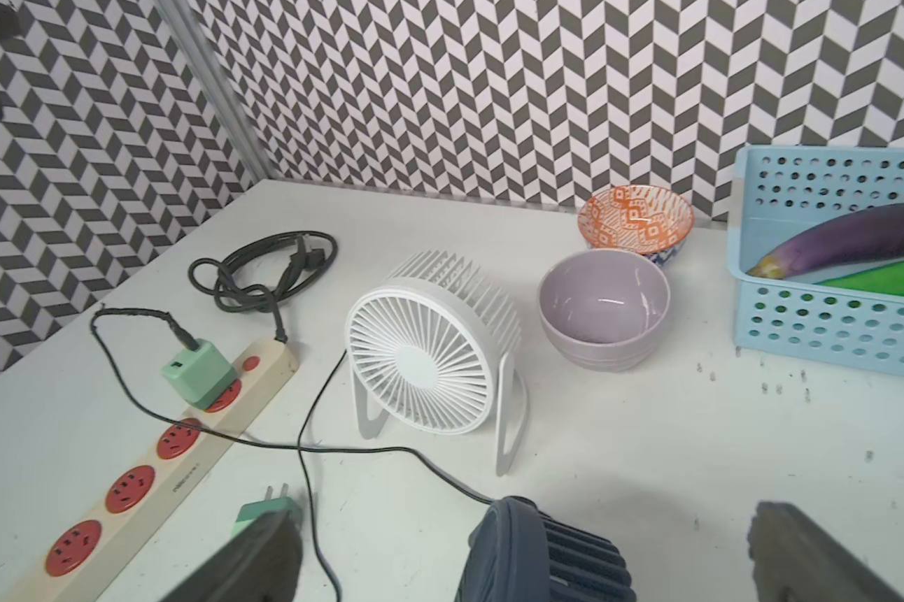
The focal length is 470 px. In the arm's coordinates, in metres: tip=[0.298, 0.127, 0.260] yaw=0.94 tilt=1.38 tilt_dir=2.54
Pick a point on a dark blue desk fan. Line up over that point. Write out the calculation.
Dark blue desk fan: pixel (546, 586)
Where the gripper would land: below the image
Gap right in the image: about 0.003 m
Gap up in the image: about 0.028 m
Image right, in the arm's axes = (cos(yaw), sin(yaw)) = (cos(0.94), sin(0.94)) = (0.590, 0.808)
Image up, in the arm's axes = (-sin(yaw), cos(yaw)) = (-0.808, 0.590)
Move = gap right * image right + gap up * image up = 0.003 * (0.590, 0.808) + 0.028 * (-0.808, 0.590) = (-0.021, 0.019) m
Target = tip + move = (0.298, 0.127) + (-0.021, 0.019) = (0.277, 0.146) m
Length of the move = sqrt((-0.021)^2 + 0.019^2) = 0.028 m
Already lined up (within 0.02 m)? 0.028 >= 0.02, so no
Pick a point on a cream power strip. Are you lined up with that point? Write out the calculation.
Cream power strip: pixel (138, 491)
Where the gripper would land: below the image
Gap right in the image: about -0.324 m
Gap up in the image: about 0.140 m
Image right, in the arm's axes = (cos(yaw), sin(yaw)) = (cos(0.94), sin(0.94)) = (0.590, 0.808)
Image up, in the arm's axes = (-sin(yaw), cos(yaw)) = (-0.808, 0.590)
Move = gap right * image right + gap up * image up = -0.324 * (0.590, 0.808) + 0.140 * (-0.808, 0.590) = (-0.304, -0.179) m
Target = tip + move = (0.298, 0.127) + (-0.304, -0.179) = (-0.006, -0.052) m
Length of the move = sqrt((-0.304)^2 + (-0.179)^2) = 0.353 m
Lined up (within 0.02 m)? 0.353 >= 0.02, so no
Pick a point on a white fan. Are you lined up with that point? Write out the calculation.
White fan: pixel (429, 353)
Where the gripper would land: below the image
Gap right in the image: about -0.070 m
Gap up in the image: about 0.178 m
Image right, in the arm's axes = (cos(yaw), sin(yaw)) = (cos(0.94), sin(0.94)) = (0.590, 0.808)
Image up, in the arm's axes = (-sin(yaw), cos(yaw)) = (-0.808, 0.590)
Move = gap right * image right + gap up * image up = -0.070 * (0.590, 0.808) + 0.178 * (-0.808, 0.590) = (-0.185, 0.048) m
Target = tip + move = (0.298, 0.127) + (-0.185, 0.048) = (0.113, 0.175) m
Length of the move = sqrt((-0.185)^2 + 0.048^2) = 0.191 m
Lined up (within 0.02 m)? 0.191 >= 0.02, so no
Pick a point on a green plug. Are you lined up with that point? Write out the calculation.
Green plug: pixel (194, 375)
Where the gripper would land: below the image
Gap right in the image: about -0.298 m
Gap up in the image: about 0.218 m
Image right, in the arm's axes = (cos(yaw), sin(yaw)) = (cos(0.94), sin(0.94)) = (0.590, 0.808)
Image up, in the arm's axes = (-sin(yaw), cos(yaw)) = (-0.808, 0.590)
Move = gap right * image right + gap up * image up = -0.298 * (0.590, 0.808) + 0.218 * (-0.808, 0.590) = (-0.352, -0.112) m
Target = tip + move = (0.298, 0.127) + (-0.352, -0.112) = (-0.054, 0.015) m
Length of the move = sqrt((-0.352)^2 + (-0.112)^2) = 0.369 m
Lined up (within 0.02 m)? 0.369 >= 0.02, so no
